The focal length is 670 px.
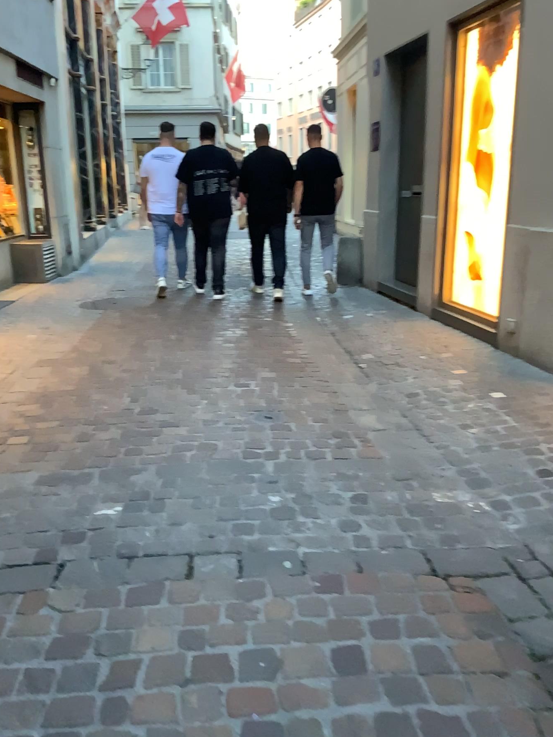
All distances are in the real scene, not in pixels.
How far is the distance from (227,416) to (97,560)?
1.46 metres

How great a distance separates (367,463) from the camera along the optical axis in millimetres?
3023

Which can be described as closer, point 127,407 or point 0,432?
point 0,432

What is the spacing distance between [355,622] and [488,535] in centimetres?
74

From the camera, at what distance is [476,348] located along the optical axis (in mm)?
4809

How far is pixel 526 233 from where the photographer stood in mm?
4226

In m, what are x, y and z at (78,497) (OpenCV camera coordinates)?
(-0.81, 0.53, 2.70)

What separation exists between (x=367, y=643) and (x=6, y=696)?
936mm

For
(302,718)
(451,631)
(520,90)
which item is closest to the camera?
(302,718)

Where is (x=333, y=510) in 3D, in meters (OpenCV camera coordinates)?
(0.22, 0.55, 2.60)

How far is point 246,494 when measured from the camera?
2723 mm

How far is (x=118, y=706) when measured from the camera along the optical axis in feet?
5.29

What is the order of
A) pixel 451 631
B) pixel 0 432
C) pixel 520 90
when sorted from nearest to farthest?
pixel 451 631 < pixel 0 432 < pixel 520 90

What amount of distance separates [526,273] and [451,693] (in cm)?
318

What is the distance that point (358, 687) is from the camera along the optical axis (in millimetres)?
1672

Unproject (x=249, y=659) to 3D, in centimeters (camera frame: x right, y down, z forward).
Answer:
(-7, 77, 176)

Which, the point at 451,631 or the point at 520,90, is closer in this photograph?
the point at 451,631

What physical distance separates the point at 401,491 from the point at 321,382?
1523mm

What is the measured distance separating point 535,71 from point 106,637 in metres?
3.94

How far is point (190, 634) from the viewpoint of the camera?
186cm

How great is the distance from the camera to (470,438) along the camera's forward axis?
3241 millimetres

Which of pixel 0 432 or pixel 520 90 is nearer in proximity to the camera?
pixel 0 432

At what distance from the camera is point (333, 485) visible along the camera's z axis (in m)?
2.81
